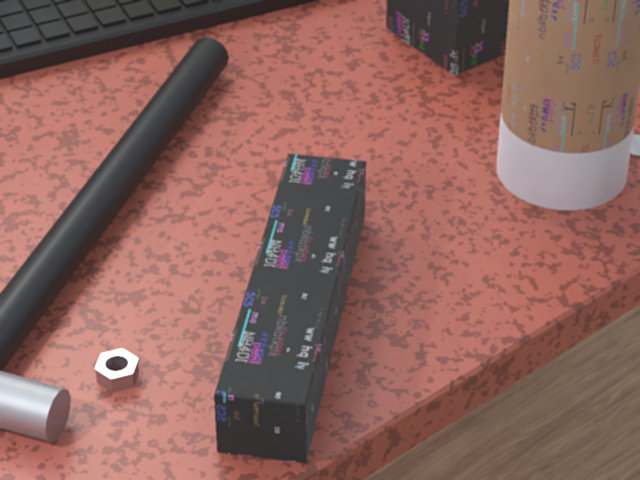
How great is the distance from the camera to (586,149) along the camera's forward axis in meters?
0.970

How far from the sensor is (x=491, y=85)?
109.4 cm

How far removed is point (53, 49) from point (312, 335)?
342 millimetres

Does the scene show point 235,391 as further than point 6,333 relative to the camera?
No

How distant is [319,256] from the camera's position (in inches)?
35.46

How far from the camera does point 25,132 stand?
1.055 meters

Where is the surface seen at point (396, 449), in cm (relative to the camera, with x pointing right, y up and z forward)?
(3.8, -10.5, 88.0)

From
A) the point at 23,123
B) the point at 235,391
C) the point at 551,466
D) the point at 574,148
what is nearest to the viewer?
the point at 235,391

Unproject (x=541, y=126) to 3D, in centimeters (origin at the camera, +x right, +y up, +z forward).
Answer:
(12.2, 6.3, 96.6)

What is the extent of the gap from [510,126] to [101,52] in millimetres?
286

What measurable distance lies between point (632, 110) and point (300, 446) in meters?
0.287

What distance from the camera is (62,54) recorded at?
3.630 ft

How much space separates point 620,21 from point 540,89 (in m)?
0.059

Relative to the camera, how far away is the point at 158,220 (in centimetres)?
98.9

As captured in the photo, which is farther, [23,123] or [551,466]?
[551,466]

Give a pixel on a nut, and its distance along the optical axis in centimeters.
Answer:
(117, 363), 89.0 centimeters

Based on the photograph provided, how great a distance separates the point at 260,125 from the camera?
1061 mm

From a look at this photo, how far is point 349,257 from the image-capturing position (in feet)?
3.061
